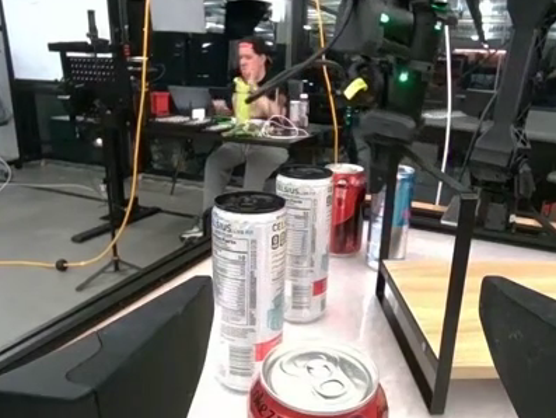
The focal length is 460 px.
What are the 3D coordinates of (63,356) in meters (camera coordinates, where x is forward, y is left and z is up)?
(0.067, 0.031, -0.022)

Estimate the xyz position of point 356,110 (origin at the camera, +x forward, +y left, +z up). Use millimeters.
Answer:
(545, -95, 119)

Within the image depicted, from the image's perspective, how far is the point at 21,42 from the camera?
14.619ft

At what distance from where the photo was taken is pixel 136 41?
361.6 cm

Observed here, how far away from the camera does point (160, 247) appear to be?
2933 mm

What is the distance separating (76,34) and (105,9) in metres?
0.402

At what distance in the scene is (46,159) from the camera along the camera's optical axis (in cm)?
484.5

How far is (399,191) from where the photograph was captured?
551mm

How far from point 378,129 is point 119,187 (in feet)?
8.485

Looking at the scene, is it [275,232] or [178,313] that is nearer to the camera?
[178,313]

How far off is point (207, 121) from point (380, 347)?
218.5cm

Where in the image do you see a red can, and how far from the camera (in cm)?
(320, 407), 20.6 cm

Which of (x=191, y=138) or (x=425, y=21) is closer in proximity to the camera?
(x=425, y=21)

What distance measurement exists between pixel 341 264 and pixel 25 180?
14.650 feet

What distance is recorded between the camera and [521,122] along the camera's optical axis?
26.12 inches

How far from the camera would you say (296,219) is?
1.451 ft

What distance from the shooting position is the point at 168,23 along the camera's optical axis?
3.490 m

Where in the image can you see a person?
(249, 77)
